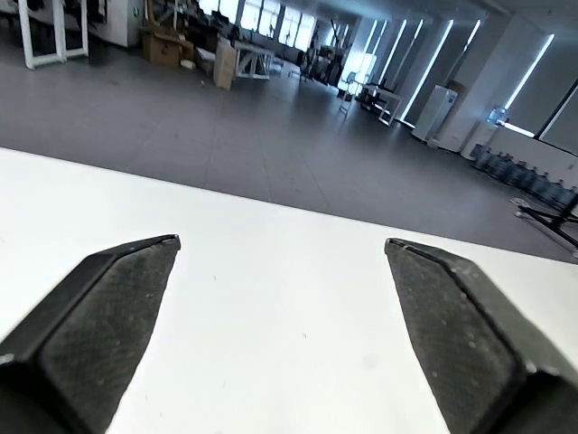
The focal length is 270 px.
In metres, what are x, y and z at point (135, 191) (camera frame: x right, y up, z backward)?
(-0.188, 0.049, -0.334)

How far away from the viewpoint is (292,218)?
1.311 ft

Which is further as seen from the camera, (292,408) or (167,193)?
(167,193)

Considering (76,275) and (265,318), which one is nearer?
(76,275)

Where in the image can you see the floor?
[227,136]

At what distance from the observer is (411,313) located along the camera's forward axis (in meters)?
0.081

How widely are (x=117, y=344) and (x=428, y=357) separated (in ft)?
0.255

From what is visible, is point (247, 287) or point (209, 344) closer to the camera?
point (209, 344)

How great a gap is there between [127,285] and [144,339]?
1.8 centimetres

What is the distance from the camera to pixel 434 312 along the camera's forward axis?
69 mm

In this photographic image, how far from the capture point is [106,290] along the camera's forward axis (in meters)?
0.063

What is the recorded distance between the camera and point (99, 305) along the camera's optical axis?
0.061m

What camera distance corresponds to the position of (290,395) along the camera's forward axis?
0.648 feet

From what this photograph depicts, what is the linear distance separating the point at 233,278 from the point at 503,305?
239 millimetres

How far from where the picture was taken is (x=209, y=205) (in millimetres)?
360

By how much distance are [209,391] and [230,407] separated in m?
0.017

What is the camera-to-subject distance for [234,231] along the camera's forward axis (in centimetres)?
33.2

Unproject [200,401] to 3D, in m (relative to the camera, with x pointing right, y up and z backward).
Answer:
(-0.058, -0.110, -0.177)
